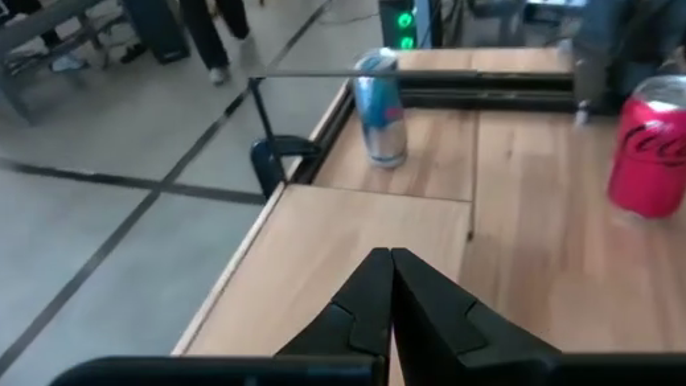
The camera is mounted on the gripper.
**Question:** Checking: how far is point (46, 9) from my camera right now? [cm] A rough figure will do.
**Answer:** It's 294 centimetres away.

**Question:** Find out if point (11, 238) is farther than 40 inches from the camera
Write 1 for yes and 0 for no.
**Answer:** 1

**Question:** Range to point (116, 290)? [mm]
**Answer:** Roughly 1620 millimetres from the viewpoint.

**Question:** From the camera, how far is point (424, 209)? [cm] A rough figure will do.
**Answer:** 41 centimetres from the camera.

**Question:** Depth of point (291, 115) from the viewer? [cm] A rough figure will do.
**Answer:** I'd say 240 centimetres.

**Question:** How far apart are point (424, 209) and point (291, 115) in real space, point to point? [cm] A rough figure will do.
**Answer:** About 208 centimetres.

